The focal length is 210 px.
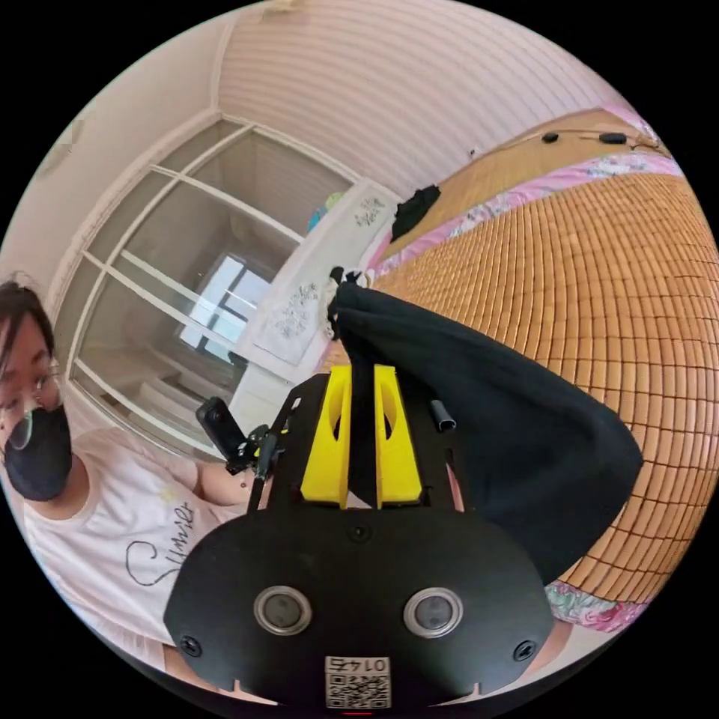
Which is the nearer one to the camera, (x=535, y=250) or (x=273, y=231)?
(x=535, y=250)

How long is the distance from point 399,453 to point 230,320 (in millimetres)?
1731

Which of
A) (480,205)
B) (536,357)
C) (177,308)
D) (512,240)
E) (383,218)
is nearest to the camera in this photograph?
(536,357)

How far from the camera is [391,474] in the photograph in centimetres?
6.4

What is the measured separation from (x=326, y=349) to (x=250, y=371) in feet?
2.066

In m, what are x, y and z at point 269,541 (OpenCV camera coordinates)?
(-0.023, 0.044, 0.040)

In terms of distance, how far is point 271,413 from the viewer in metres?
1.558

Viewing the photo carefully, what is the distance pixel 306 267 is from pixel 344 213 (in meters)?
0.609

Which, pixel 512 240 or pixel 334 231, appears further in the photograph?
pixel 334 231

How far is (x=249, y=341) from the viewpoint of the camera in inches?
53.88

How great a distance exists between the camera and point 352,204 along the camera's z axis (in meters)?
1.503

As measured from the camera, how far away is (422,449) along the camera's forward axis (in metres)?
0.071

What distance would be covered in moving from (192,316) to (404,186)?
214.8cm

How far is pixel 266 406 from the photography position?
1.551 meters

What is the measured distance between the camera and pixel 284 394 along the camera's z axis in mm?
1566

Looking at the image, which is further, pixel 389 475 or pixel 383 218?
pixel 383 218

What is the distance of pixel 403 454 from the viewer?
7.0 cm

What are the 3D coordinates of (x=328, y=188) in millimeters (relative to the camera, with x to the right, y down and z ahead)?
(-334, -1790, 1648)

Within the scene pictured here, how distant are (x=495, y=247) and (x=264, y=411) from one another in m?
1.724

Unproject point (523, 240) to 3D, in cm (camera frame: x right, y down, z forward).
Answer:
(43.1, -33.8, 40.3)

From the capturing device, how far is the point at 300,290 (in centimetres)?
142.7

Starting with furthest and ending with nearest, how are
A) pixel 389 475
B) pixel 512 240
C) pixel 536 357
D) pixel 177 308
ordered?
pixel 177 308 > pixel 512 240 > pixel 536 357 > pixel 389 475

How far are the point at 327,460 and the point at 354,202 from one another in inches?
80.78
